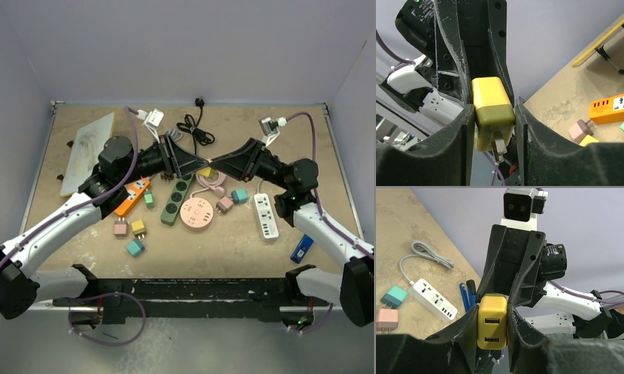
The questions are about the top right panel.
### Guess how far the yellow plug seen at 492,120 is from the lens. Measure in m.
0.131 m

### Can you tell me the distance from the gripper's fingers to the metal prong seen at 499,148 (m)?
0.029 m

